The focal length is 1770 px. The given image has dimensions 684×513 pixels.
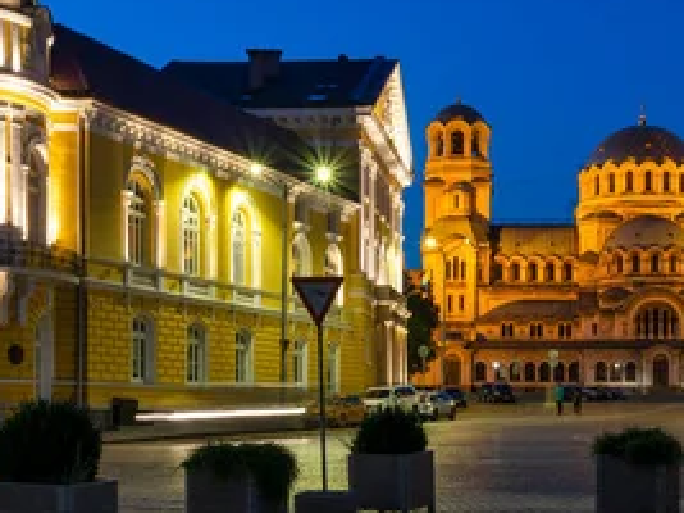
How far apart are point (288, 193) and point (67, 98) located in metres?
16.8

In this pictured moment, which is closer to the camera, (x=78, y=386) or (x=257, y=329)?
(x=78, y=386)

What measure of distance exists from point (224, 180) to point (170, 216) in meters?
5.83

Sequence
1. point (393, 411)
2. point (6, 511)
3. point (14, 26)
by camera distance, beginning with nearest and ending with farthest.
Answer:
point (6, 511), point (393, 411), point (14, 26)

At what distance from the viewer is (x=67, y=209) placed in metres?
54.4

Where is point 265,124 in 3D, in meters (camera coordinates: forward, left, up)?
(78.04, 3.38, 5.82)

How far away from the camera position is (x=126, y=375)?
57.1 m

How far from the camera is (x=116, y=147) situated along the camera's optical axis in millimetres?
56978

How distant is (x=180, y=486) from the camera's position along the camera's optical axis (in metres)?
26.1

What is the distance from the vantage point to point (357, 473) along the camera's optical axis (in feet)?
61.9

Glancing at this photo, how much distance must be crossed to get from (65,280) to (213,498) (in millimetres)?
37234

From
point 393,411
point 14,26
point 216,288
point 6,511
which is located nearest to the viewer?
point 6,511

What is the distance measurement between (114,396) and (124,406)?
5.62ft

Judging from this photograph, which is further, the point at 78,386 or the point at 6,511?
the point at 78,386

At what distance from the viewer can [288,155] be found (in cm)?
7685

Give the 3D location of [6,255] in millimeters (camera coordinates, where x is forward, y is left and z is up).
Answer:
(50520, 9434, 54)

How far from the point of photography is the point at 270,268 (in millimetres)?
71364

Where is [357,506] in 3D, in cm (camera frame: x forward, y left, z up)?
(1844, -16, -258)

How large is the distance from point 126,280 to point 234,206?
10992mm

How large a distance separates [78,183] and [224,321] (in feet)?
42.0

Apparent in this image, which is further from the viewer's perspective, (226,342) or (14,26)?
(226,342)

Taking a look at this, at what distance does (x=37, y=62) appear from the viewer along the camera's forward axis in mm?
52398

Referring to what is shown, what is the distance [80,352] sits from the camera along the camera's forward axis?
178 feet
